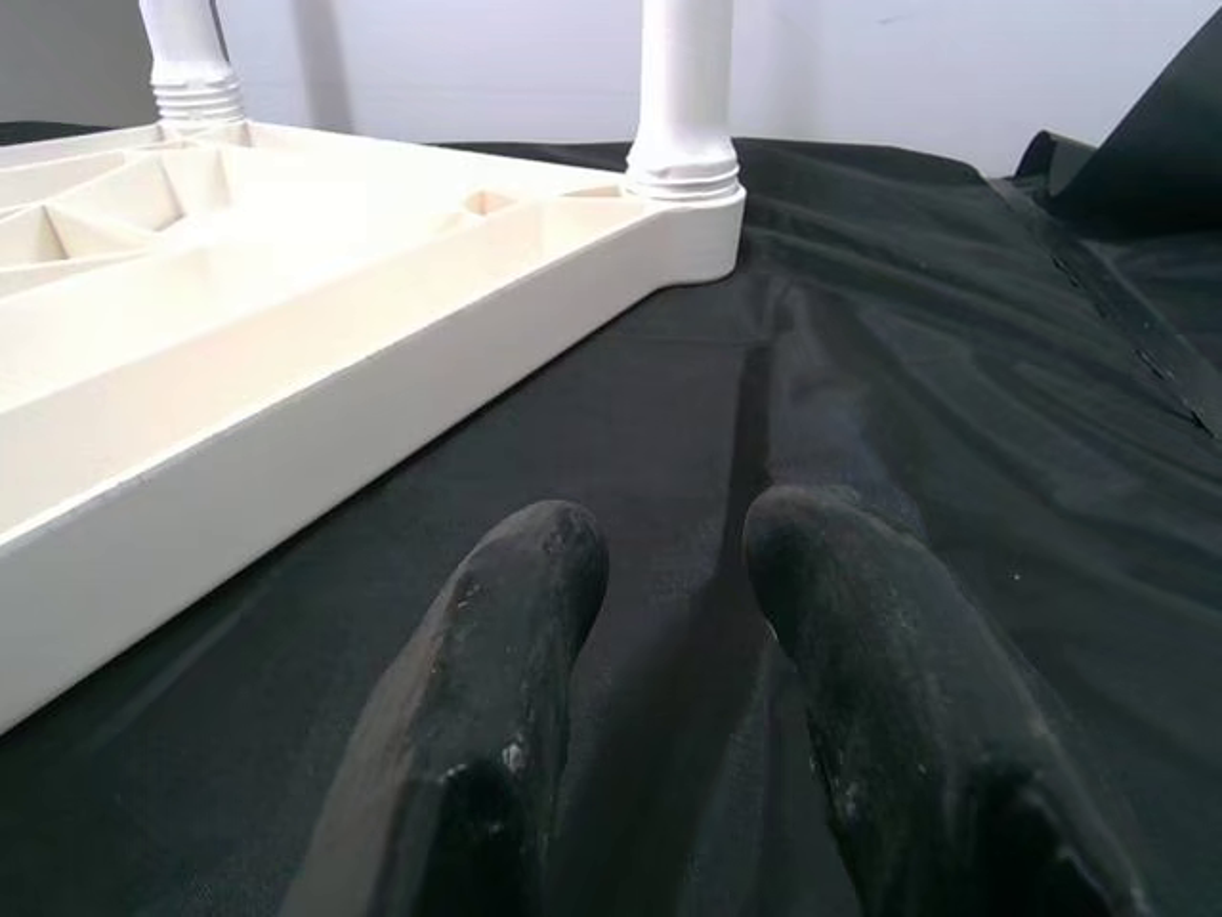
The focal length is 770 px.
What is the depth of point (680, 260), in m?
0.310
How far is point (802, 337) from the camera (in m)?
0.282
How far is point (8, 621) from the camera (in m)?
0.134
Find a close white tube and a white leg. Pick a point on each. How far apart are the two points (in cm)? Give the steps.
Close white tube: pixel (680, 161), depth ≈ 29.1 cm
White leg: pixel (193, 77), depth ≈ 42.2 cm
Offset in the image plane ≈ 27.4 cm
Depth offset = 42.2 − 29.1 = 13.1 cm
Distance = √(offset in the image plane² + depth offset²) = √(27.4² + 13.1²) = 30.4 cm
